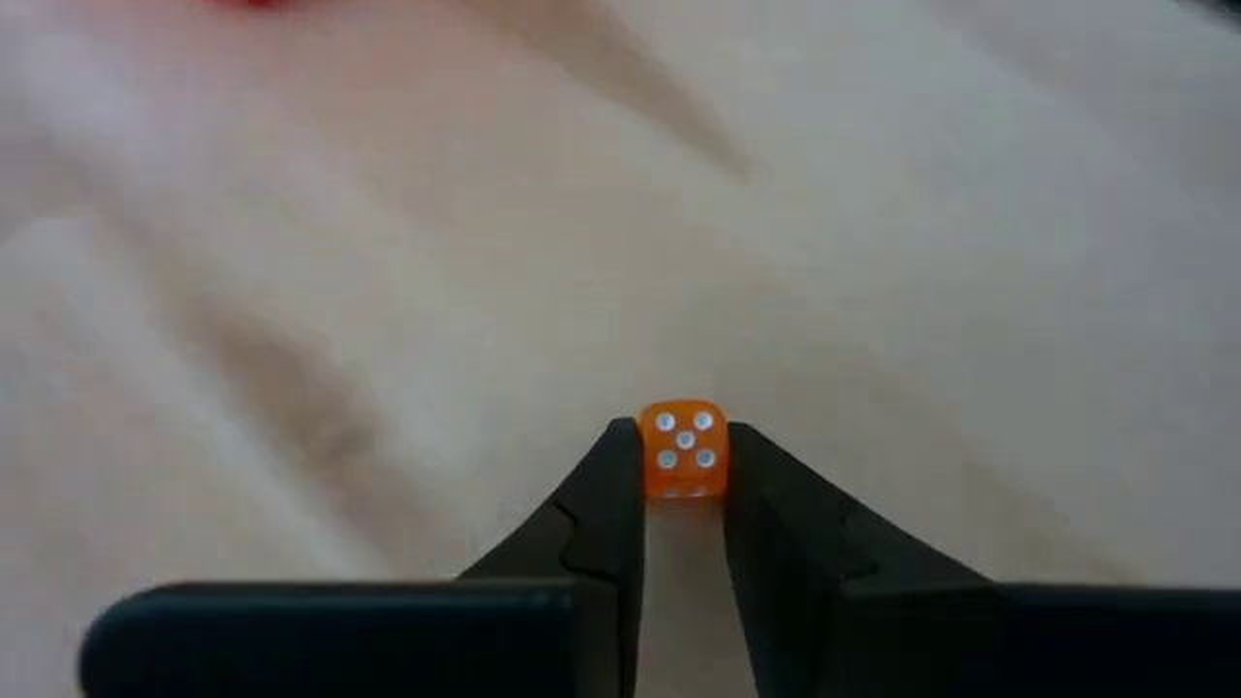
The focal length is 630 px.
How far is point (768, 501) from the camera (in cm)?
7.7
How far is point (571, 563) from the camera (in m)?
0.063
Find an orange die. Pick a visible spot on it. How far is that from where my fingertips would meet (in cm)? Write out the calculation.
Where the fingertips would meet: pixel (682, 463), depth ~ 11.0 cm
Orange die: pixel (681, 450), depth ~ 10.1 cm
Ahead = object depth - fingertip depth = 10.1 - 11.0 = -0.9 cm
Right of the fingertips ~ -0.1 cm
Down from the fingertips ~ -0.3 cm
Straight-line distance = sqrt(ahead**2 + right**2 + down**2) = sqrt((-0.9)**2 + (-0.1)**2 + (-0.3)**2) = 1.0 cm
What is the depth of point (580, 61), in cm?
14.6
